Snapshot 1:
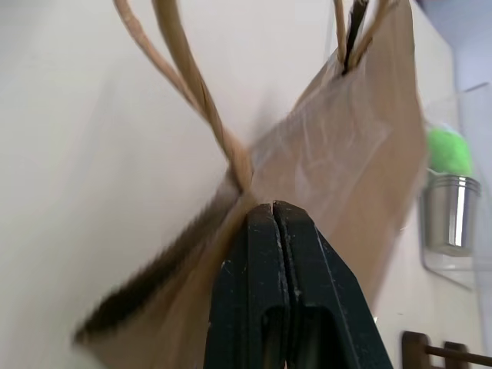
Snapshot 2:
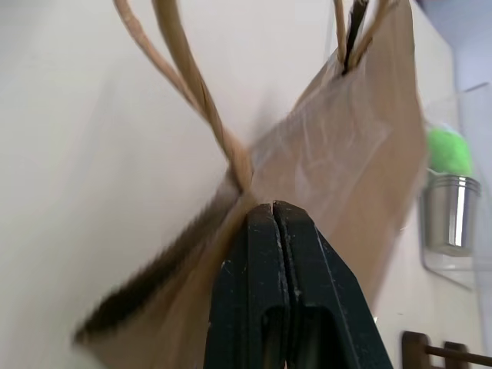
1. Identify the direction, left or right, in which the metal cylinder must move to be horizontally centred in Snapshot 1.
left
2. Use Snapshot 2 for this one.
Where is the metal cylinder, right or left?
right
